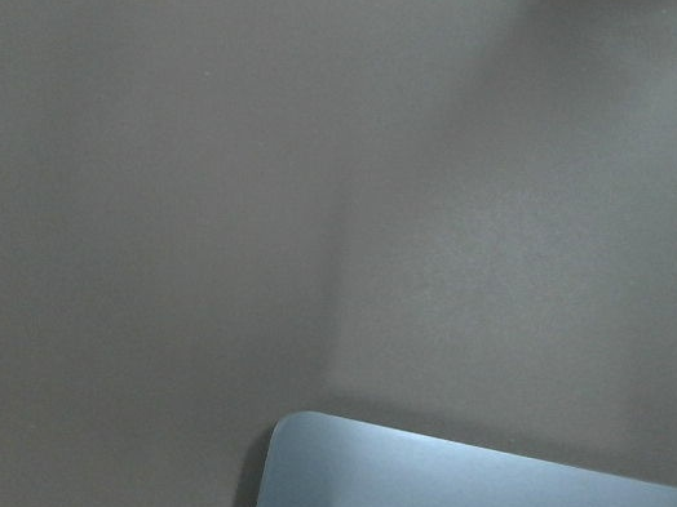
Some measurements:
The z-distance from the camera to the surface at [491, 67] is 260 millimetres.
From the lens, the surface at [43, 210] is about 204 millimetres away.
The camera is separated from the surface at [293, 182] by 226 millimetres.
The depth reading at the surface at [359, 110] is 241 millimetres.
